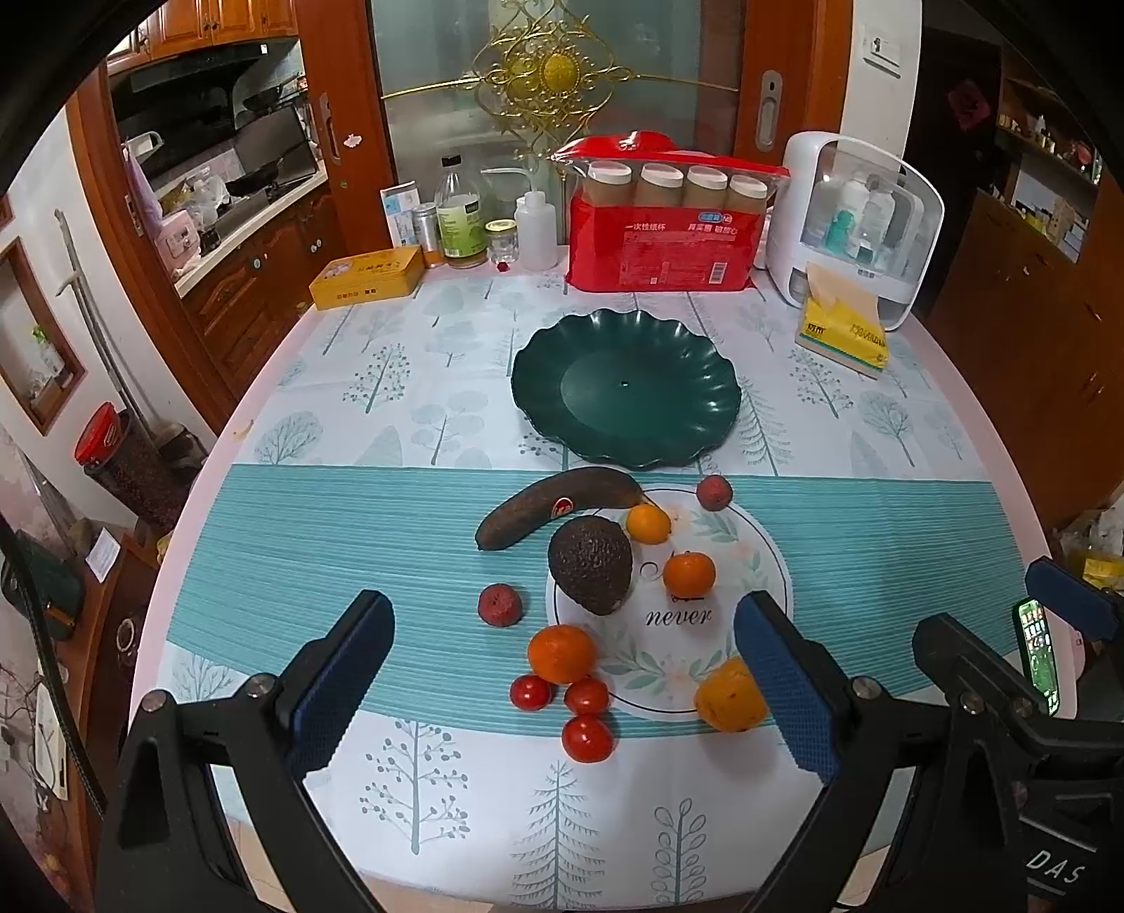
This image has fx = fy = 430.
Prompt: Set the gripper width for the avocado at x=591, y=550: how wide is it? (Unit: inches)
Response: 2.5 in, roughly.

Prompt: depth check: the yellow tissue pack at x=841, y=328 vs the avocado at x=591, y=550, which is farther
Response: Farther: the yellow tissue pack

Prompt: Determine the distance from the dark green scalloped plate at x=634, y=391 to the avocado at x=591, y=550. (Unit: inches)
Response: 8.8 in

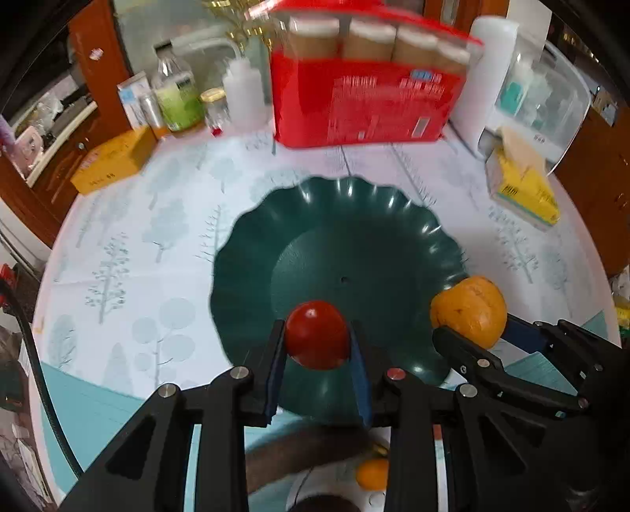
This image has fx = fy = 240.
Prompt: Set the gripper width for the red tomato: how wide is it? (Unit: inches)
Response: 1.2 in, roughly.

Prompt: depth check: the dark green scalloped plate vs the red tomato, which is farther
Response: Farther: the dark green scalloped plate

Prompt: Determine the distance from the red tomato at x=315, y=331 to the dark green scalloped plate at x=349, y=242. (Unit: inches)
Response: 5.8 in

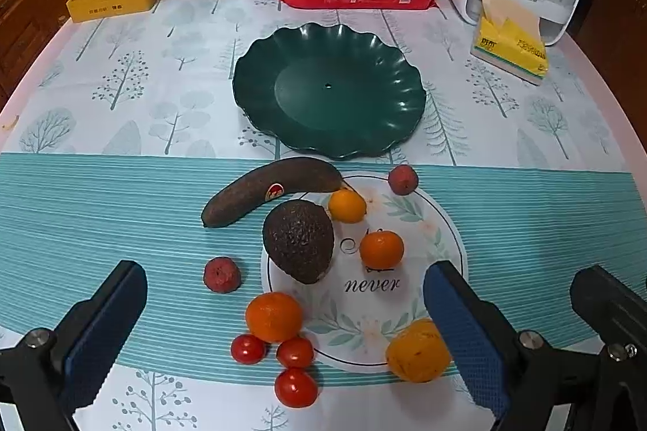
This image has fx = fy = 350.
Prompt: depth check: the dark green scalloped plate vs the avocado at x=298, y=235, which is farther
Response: Farther: the dark green scalloped plate

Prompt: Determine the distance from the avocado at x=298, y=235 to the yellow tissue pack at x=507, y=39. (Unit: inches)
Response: 18.6 in

